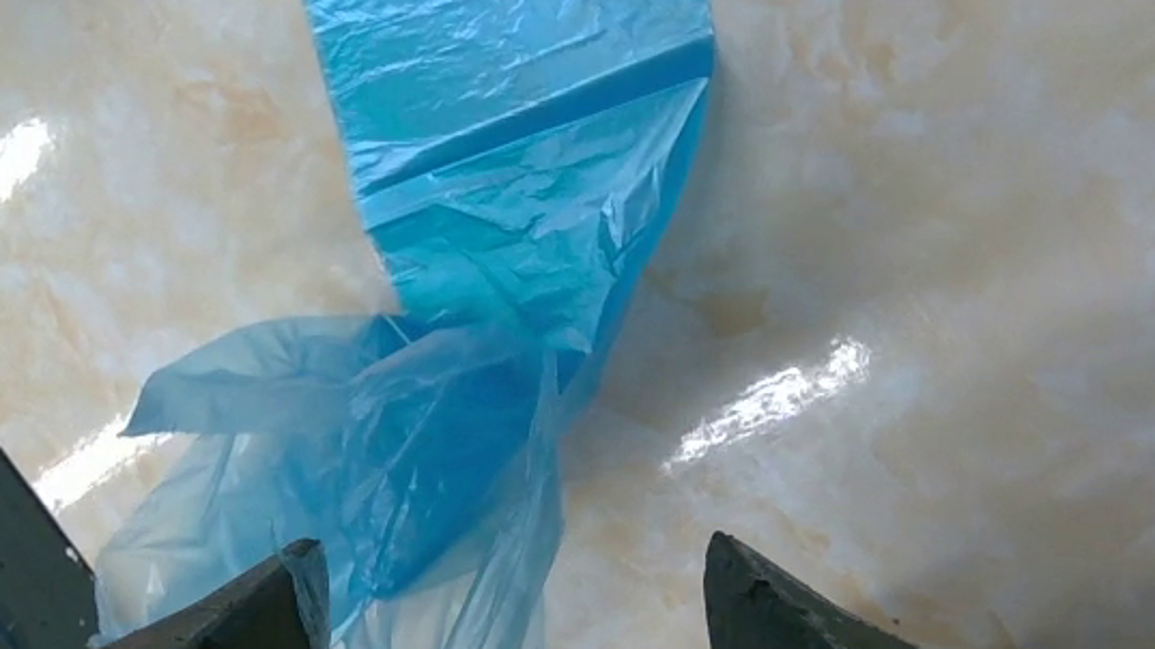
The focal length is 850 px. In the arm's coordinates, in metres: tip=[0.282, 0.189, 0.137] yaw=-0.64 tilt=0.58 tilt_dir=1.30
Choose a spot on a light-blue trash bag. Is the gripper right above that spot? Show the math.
Light-blue trash bag: pixel (517, 69)
Going straight down, the gripper lands at: (611, 380)
Error right in the picture: about -0.030 m
Error up in the picture: about 0.090 m
Picture right, in the arm's axes = (cos(yaw), sin(yaw)) = (cos(-0.64), sin(-0.64)) = (0.802, -0.597)
Picture up, in the arm's axes = (-sin(yaw), cos(yaw)) = (0.597, 0.802)
Move = error right * picture right + error up * picture up = -0.030 * (0.802, -0.597) + 0.090 * (0.597, 0.802) = (0.030, 0.090) m
New position = tip + move = (0.282, 0.189) + (0.030, 0.090) = (0.312, 0.279) m
Length of the move = sqrt(0.030^2 + 0.090^2) = 0.095 m
Lined up (within 0.02 m)? 0.095 >= 0.02, so no
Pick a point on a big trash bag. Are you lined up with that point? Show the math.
Big trash bag: pixel (388, 437)
Going straight down, the gripper lands at: (611, 380)
Error right in the picture: about -0.038 m
Error up in the picture: about 0.006 m, ignoring height (the point only appears below the landing spot because of the viewpoint)
Picture right, in the arm's axes = (cos(yaw), sin(yaw)) = (cos(-0.64), sin(-0.64)) = (0.802, -0.597)
Picture up, in the arm's axes = (-sin(yaw), cos(yaw)) = (0.597, 0.802)
Move = error right * picture right + error up * picture up = -0.038 * (0.802, -0.597) + 0.006 * (0.597, 0.802) = (-0.027, 0.027) m
New position = tip + move = (0.282, 0.189) + (-0.027, 0.027) = (0.255, 0.216) m
Length of the move = sqrt((-0.027)^2 + 0.027^2) = 0.038 m
Lined up (within 0.02 m)? 0.038 >= 0.02, so no
